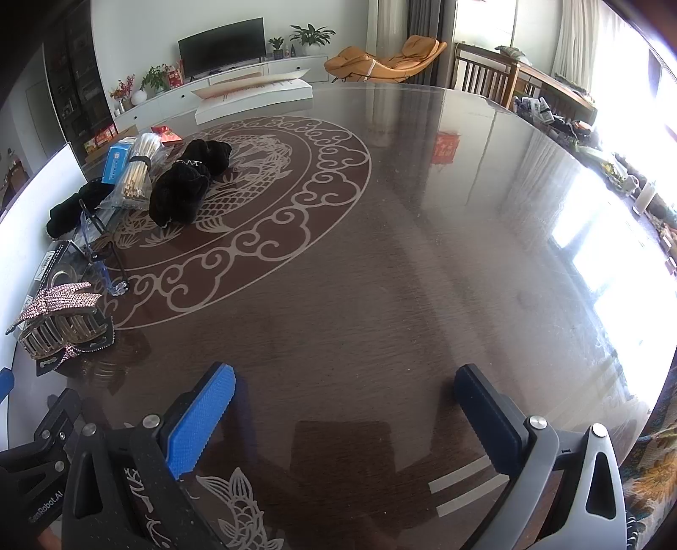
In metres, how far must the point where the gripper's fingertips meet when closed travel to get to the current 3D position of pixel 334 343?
0.014

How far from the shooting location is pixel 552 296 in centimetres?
13.6

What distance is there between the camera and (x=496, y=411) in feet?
0.234

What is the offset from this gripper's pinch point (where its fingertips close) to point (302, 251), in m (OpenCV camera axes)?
(-0.025, -0.060, 0.025)

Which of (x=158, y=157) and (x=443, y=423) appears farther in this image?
(x=158, y=157)

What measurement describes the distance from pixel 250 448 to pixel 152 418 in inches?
1.86

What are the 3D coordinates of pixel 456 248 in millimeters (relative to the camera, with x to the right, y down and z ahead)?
(74, -28, 157)

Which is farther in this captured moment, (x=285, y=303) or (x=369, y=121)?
(x=369, y=121)

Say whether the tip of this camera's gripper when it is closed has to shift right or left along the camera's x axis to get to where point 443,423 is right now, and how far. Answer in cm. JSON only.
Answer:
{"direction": "right", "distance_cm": 4.4}

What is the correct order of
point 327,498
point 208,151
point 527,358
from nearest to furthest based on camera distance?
point 327,498 → point 527,358 → point 208,151

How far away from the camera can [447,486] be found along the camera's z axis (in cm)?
8.3

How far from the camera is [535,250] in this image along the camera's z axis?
6.29 inches

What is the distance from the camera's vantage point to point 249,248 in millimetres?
157

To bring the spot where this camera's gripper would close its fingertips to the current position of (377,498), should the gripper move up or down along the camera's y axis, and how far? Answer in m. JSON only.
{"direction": "down", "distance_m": 0.050}

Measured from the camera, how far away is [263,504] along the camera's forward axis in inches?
3.11

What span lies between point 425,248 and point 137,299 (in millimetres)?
194

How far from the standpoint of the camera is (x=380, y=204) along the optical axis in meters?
0.180

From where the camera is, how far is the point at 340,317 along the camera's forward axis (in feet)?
0.427

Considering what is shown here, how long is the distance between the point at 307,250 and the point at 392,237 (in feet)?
0.178

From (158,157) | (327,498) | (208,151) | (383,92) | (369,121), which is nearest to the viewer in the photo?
(327,498)

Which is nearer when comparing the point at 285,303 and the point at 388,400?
the point at 388,400

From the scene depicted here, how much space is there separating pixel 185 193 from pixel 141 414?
147mm

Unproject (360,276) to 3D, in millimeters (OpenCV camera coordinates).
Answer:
(10, -8, 144)

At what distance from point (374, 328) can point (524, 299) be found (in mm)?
100

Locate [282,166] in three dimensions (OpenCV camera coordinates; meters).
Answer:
(-0.054, -0.112, 0.213)

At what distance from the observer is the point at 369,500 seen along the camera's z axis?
3.22 inches

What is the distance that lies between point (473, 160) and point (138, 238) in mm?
336
